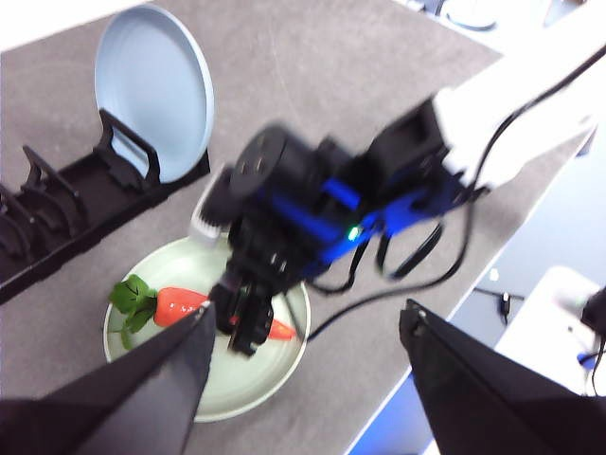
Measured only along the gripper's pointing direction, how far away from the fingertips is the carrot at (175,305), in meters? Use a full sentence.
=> The fingertips would draw level with the carrot at (175,305) after a forward move of 0.251 m.
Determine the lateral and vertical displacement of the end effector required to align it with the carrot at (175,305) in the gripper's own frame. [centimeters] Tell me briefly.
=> Go 13.0 cm to the left and 14.5 cm down.
